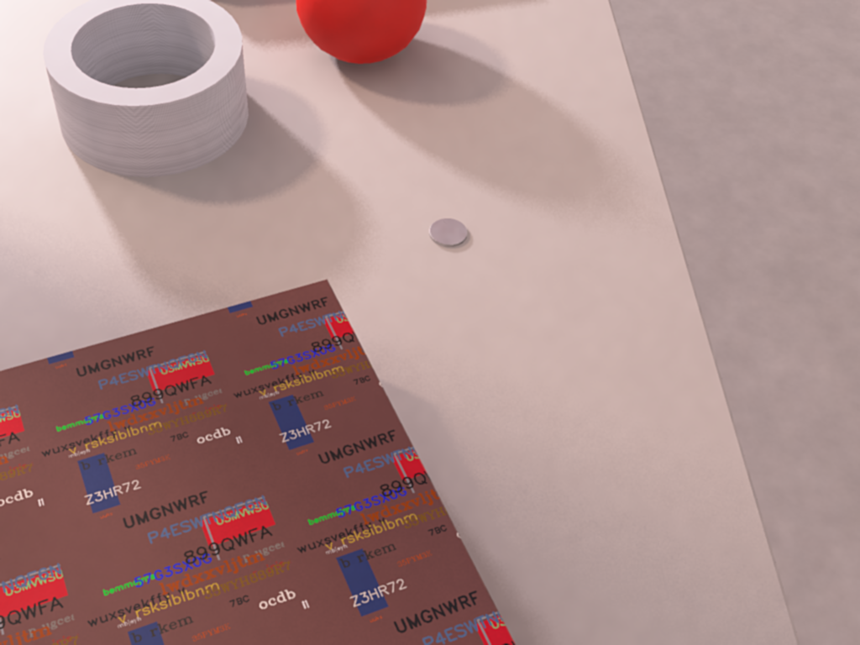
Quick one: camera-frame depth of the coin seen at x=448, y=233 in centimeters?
The coin seen at x=448, y=233 sits 61.7 centimeters from the camera.
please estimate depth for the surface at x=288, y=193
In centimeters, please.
The surface at x=288, y=193 sits 63.4 centimeters from the camera.
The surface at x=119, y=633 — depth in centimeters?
The depth of the surface at x=119, y=633 is 40.7 centimeters.
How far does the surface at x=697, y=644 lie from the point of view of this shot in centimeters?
Judging by eye, the surface at x=697, y=644 is 47.3 centimeters from the camera.
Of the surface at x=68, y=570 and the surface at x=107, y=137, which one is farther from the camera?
Of the surface at x=107, y=137 and the surface at x=68, y=570, the one with the larger depth is the surface at x=107, y=137.
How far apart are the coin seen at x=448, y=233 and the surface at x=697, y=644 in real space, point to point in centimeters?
Between the coin seen at x=448, y=233 and the surface at x=697, y=644, the distance is 24.6 centimeters.
